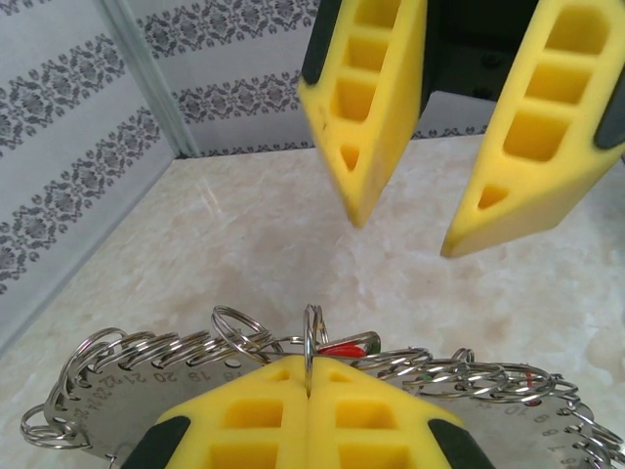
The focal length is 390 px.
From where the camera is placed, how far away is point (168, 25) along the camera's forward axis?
66.2 centimetres

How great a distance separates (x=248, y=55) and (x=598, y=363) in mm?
639

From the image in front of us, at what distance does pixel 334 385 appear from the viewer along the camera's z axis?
0.076m

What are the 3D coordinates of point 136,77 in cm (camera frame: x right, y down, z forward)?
(-31.8, -30.0, 71.5)

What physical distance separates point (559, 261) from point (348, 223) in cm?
23.1

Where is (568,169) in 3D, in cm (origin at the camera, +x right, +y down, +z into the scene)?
(5.5, -1.4, 7.9)

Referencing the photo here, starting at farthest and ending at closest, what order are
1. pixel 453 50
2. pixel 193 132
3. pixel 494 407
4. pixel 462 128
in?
1. pixel 193 132
2. pixel 462 128
3. pixel 453 50
4. pixel 494 407

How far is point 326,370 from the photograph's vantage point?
8.4 centimetres

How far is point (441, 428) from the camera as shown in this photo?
0.202ft

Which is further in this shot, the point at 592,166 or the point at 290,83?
the point at 290,83

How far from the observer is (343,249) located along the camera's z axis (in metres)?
0.457

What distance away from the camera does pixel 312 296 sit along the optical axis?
416mm

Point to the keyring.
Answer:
(314, 332)

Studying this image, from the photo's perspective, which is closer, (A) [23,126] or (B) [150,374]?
(B) [150,374]

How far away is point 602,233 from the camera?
14.98 inches

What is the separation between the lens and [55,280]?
565mm

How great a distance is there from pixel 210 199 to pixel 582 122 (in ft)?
1.901

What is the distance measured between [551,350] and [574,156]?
29.3 centimetres
